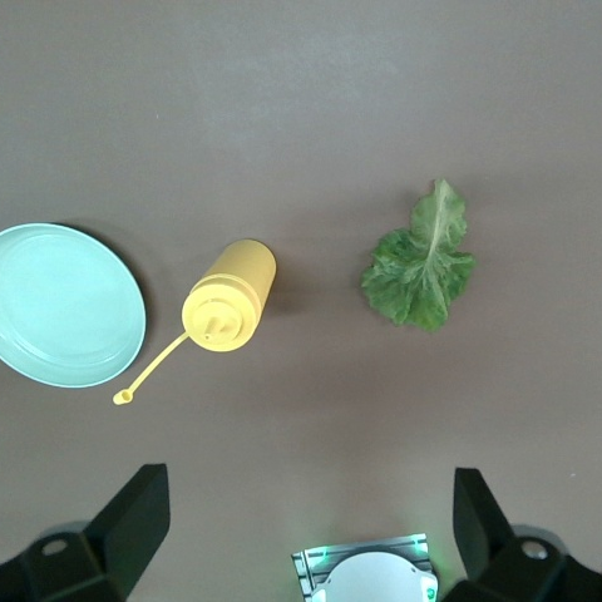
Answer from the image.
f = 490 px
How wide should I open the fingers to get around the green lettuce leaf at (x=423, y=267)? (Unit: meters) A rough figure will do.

Around 0.11 meters, I'd say.

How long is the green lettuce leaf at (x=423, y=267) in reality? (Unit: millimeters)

159 millimeters end to end.

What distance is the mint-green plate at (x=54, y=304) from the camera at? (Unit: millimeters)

The camera is 562 millimeters from the mint-green plate at (x=54, y=304).

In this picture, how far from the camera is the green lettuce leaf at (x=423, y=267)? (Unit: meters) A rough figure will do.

Somewhere near 0.54 meters.

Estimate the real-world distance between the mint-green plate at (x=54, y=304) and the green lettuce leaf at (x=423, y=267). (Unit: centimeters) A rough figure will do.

Around 43 centimeters, point to point.

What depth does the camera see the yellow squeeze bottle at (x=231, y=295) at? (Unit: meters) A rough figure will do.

It's roughly 0.40 meters from the lens.

